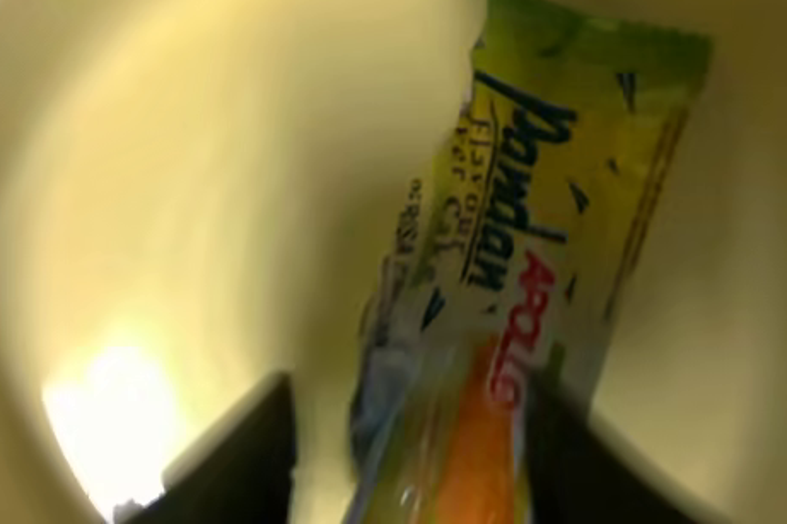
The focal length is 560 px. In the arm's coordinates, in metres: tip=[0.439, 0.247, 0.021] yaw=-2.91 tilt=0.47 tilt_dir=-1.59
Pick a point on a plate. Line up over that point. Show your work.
Plate: pixel (178, 113)
Where the gripper would land: (394, 404)
Offset right in the image ≈ -0.042 m
Offset up in the image ≈ 0.055 m
Image right, in the arm's axes = (cos(yaw), sin(yaw)) = (cos(-2.91), sin(-2.91)) = (-0.973, -0.230)
Image up, in the arm's axes = (-sin(yaw), cos(yaw)) = (0.230, -0.973)
Move = offset right × image right + offset up × image up = -0.042 × (-0.973, -0.230) + 0.055 × (0.230, -0.973) = (0.054, -0.044) m
Goal = tip + move = (0.439, 0.247) + (0.054, -0.044) = (0.493, 0.203) m
Distance to move = √(0.054² + (-0.044)²) = 0.070 m
Lined up already (within 0.02 m)? 0.070 ≥ 0.02, so no
